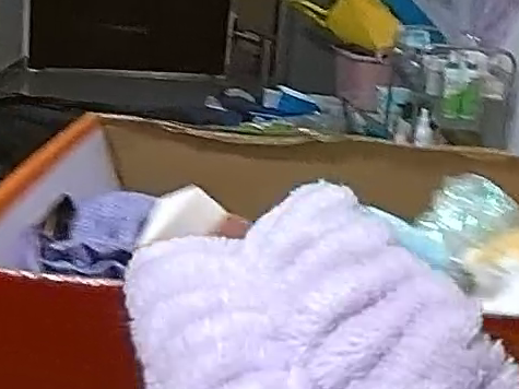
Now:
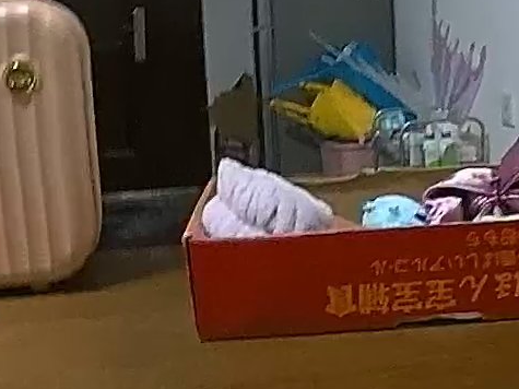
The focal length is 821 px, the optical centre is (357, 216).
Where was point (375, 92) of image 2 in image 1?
[402, 4]
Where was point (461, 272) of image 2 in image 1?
out of view
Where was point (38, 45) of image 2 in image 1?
out of view
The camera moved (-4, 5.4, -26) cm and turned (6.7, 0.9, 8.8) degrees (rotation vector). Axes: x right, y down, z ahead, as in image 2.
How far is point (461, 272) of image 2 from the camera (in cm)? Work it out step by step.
Same point in image 1: out of view, so can't triangulate
Estimated depth ≈ 53.7 cm
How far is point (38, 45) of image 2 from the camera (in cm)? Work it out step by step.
Same point in image 1: out of view, so can't triangulate
Estimated depth ≈ 59.5 cm
